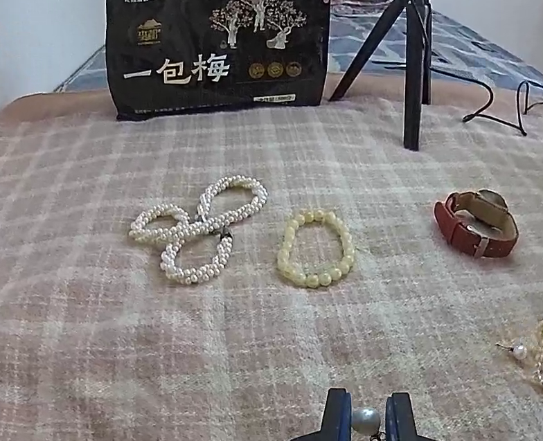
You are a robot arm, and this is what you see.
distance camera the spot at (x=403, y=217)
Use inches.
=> Looks like 12.0 inches.
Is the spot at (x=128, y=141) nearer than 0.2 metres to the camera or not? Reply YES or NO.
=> NO
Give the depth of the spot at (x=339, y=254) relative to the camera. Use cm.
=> The spot at (x=339, y=254) sits about 27.3 centimetres away.
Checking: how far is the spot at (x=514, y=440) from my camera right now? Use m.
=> 0.161 metres.
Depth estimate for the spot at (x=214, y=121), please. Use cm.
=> 43.3 centimetres, roughly.
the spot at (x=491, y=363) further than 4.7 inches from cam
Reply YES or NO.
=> YES
